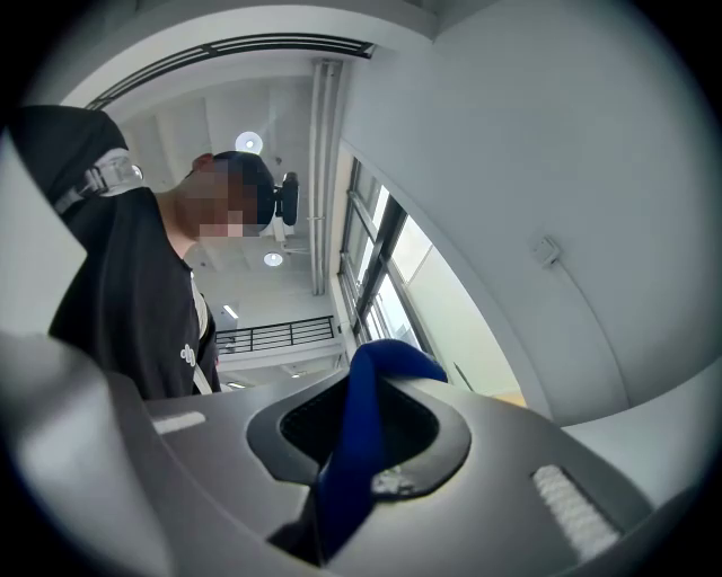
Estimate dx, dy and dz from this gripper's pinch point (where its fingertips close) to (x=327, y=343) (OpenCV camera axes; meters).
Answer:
(-1.103, 1.643, 4.784)

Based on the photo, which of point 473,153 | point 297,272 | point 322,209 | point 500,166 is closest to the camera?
point 500,166

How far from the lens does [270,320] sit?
4.848m

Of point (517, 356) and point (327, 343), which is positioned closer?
point (517, 356)

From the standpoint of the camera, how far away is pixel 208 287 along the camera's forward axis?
434.3cm

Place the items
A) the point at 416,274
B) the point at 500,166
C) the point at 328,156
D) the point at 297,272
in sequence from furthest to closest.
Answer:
the point at 297,272 > the point at 328,156 > the point at 416,274 > the point at 500,166

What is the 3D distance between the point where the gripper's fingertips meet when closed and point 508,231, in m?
0.717

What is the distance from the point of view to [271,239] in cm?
433.7

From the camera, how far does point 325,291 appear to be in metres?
6.209

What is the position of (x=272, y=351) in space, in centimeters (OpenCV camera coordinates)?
(-266.3, 186.8, 440.8)

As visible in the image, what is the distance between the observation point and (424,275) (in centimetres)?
150.4

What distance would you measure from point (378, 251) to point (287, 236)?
11.094 feet

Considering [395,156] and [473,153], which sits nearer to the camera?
[473,153]

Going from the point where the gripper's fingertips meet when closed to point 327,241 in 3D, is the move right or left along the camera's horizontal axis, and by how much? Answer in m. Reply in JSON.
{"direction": "left", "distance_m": 0.947}

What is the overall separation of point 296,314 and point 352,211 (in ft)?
11.968

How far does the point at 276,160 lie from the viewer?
2.849 metres

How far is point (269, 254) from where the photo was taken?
441.3cm

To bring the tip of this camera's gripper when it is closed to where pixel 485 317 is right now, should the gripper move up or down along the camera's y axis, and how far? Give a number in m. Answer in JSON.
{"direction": "down", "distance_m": 0.079}

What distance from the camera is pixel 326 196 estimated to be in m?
3.330

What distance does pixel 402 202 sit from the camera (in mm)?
1097

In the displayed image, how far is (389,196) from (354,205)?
4.477 ft

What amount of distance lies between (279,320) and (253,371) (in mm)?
1811

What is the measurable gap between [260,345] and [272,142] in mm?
5235

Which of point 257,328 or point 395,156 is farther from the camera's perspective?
point 257,328

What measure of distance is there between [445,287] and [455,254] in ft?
1.898

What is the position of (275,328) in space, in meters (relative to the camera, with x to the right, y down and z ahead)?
(-2.771, 1.316, 4.893)

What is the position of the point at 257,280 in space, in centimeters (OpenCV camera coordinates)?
(-359.7, -20.8, 520.0)
